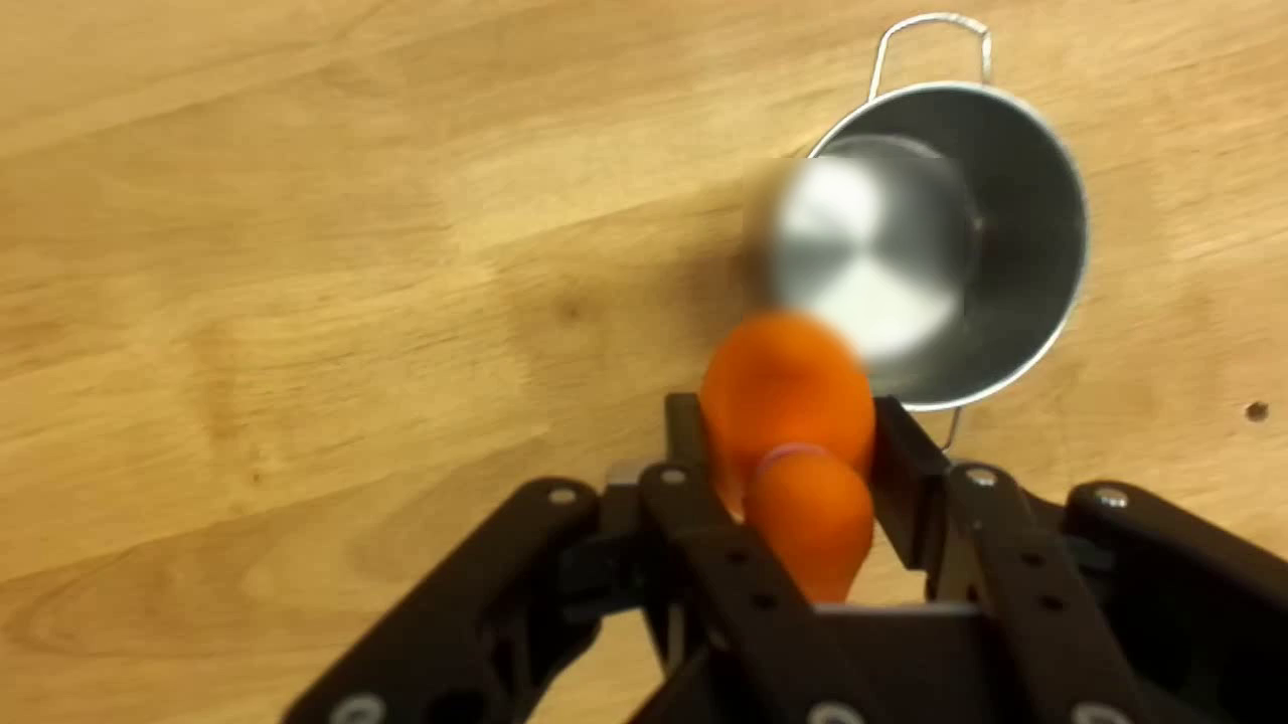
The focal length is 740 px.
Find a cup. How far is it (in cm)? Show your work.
Position in the image: (1030, 236)
Opposite edges: (822, 138), (1073, 305)
Apparent size = √((1073 - 822)² + (305 - 138)²) = 301 px
True size ≈ 10.2 cm
Distance = focal length · true size / apparent size = 740 · 10.2 / 301 = 25.1 cm
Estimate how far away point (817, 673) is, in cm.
7.4
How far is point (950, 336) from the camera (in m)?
0.280
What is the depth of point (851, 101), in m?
0.274
